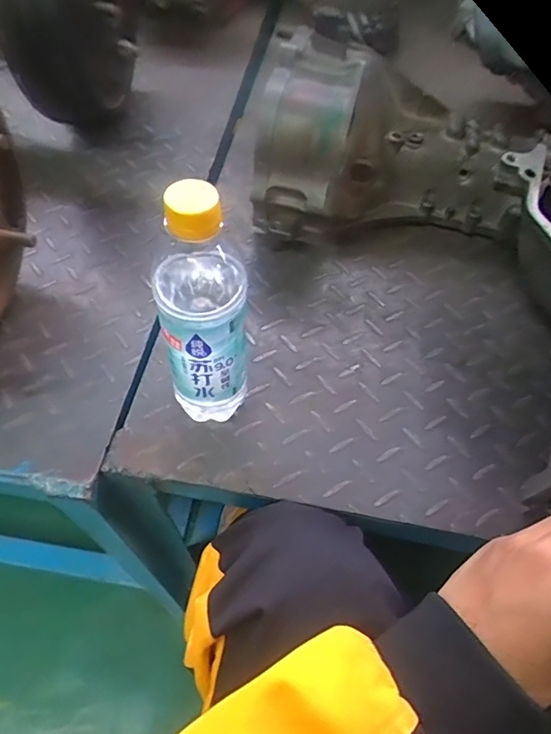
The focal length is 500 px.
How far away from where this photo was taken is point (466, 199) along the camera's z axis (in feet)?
1.837

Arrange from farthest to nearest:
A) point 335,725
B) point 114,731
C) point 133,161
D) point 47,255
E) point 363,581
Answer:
point 114,731 → point 133,161 → point 47,255 → point 363,581 → point 335,725

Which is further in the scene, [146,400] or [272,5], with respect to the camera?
[272,5]

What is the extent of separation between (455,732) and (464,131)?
54.3 centimetres

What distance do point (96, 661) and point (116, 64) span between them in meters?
0.955

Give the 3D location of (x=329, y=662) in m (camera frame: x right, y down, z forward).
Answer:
(0.027, 0.146, 0.247)

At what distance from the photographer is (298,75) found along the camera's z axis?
1.515ft

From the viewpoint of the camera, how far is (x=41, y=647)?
0.912 metres

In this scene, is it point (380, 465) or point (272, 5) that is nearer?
point (380, 465)

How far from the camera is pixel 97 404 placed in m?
0.428

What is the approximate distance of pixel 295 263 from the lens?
0.535 m

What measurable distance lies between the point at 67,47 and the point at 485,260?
503 mm

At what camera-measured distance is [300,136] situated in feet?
1.496

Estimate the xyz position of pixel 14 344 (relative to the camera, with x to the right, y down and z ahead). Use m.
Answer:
(-0.242, -0.020, 0.463)

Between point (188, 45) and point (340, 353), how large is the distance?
0.585 metres

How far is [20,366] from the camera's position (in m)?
0.449

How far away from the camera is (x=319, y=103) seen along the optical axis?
0.442 m

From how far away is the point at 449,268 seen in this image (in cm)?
55.8

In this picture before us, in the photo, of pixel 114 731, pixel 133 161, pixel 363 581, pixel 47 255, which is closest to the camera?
pixel 363 581

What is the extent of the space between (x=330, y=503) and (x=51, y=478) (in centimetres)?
22.0

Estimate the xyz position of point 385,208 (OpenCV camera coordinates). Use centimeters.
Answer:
(12.9, -18.6, 58.5)

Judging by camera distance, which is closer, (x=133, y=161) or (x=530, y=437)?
(x=530, y=437)

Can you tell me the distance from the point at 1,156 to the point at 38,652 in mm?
868
